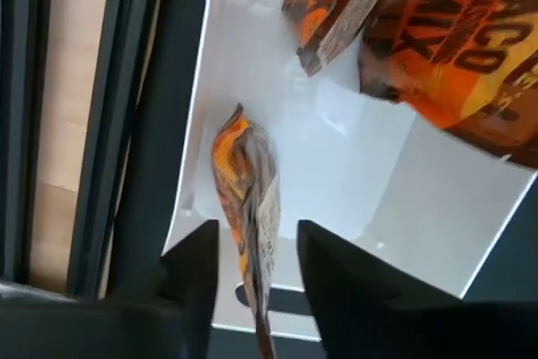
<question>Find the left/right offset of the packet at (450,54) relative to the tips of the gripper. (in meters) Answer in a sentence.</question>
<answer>To line the gripper up with the packet at (450,54), it needs to move 0.069 meters to the right.</answer>
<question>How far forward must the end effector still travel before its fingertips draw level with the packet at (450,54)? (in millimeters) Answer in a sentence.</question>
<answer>The forward offset of the packet at (450,54) from the gripper's fingertips along the gripper's pointing direction is 25 millimeters.</answer>
